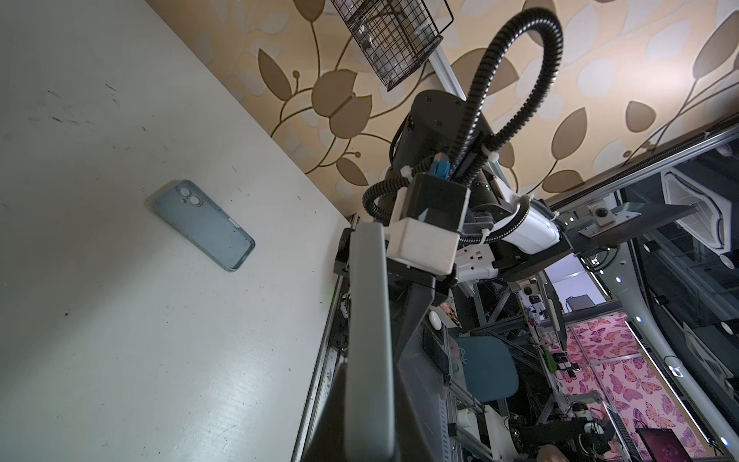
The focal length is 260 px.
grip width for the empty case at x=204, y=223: 7 centimetres.
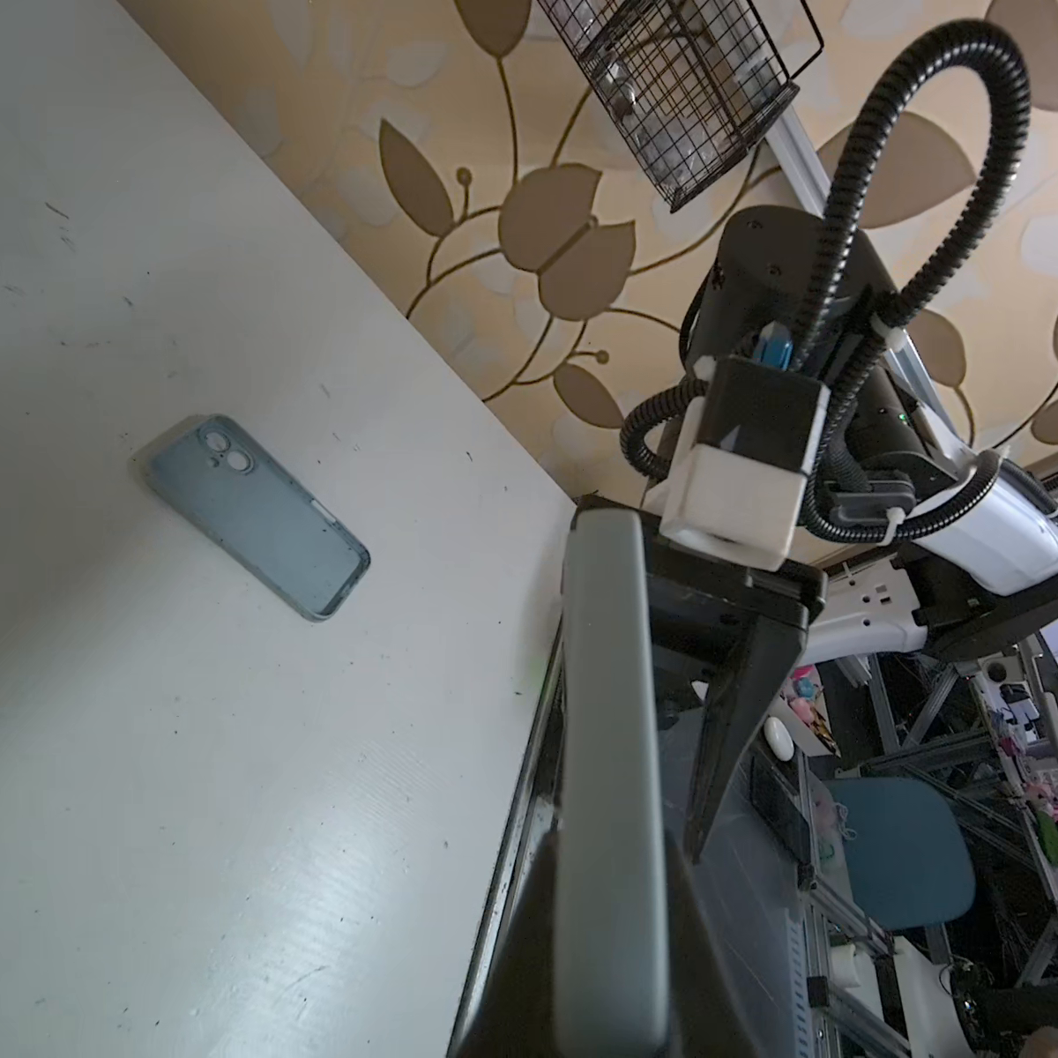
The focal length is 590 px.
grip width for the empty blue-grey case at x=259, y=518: 7 centimetres.
